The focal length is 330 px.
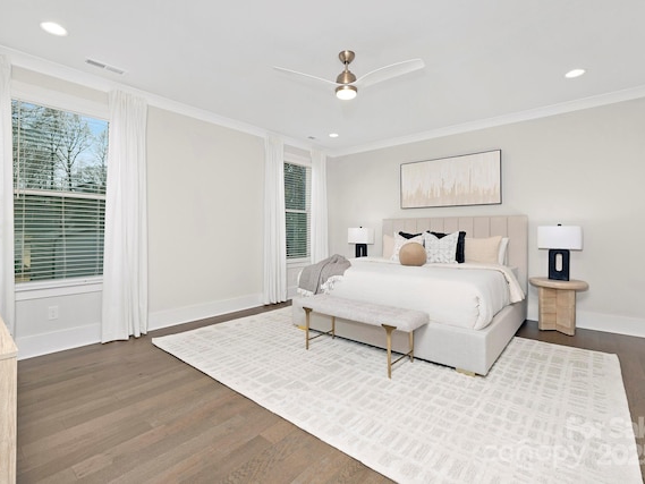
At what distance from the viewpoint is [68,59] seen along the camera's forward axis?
2964mm

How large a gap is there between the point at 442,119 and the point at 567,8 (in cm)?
223

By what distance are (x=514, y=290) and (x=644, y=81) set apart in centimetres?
248

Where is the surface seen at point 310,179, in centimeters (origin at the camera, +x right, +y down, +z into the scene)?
(-23, -113, 594)

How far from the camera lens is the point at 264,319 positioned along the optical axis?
4242mm

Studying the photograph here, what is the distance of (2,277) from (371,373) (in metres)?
3.20

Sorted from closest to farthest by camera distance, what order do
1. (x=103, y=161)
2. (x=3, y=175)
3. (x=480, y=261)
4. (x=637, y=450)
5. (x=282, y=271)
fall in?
(x=637, y=450)
(x=3, y=175)
(x=103, y=161)
(x=480, y=261)
(x=282, y=271)

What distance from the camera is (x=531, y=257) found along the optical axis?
4.24 metres

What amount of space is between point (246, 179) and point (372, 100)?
2110 millimetres

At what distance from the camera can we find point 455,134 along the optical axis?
189 inches

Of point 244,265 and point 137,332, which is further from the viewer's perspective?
point 244,265

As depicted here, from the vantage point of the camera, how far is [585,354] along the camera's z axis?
3033 millimetres

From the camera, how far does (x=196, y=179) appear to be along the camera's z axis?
4.25 metres

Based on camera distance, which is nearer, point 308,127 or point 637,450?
point 637,450

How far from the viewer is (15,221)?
2.95m

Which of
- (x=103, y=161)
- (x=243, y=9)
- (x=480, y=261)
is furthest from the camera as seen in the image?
(x=480, y=261)

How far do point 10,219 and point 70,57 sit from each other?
1.53 m

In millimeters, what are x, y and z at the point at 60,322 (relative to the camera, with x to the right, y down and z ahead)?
(-2559, 786, 3190)

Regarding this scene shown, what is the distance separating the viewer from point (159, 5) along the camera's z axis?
7.36 feet

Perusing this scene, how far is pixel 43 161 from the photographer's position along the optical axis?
10.1 feet

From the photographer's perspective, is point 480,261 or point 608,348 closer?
point 608,348

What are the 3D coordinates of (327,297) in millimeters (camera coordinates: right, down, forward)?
(45, 561, 3309)

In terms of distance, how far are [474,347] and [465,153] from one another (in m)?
3.15
